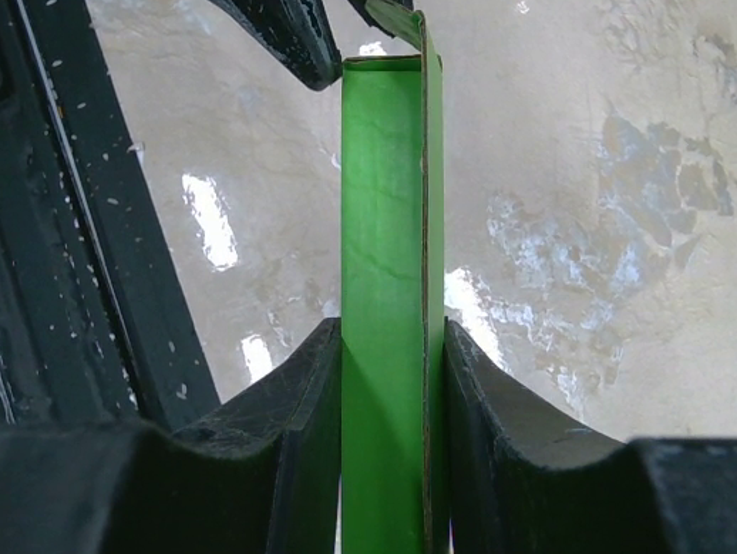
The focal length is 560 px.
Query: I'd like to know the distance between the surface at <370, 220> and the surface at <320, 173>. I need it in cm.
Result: 19.7
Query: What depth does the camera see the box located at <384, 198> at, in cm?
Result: 13.0
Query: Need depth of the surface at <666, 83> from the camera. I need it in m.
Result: 0.321
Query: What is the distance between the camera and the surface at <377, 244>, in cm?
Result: 12.9
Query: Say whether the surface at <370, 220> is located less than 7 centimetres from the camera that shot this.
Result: No.
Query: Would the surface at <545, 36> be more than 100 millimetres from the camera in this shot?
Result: Yes.
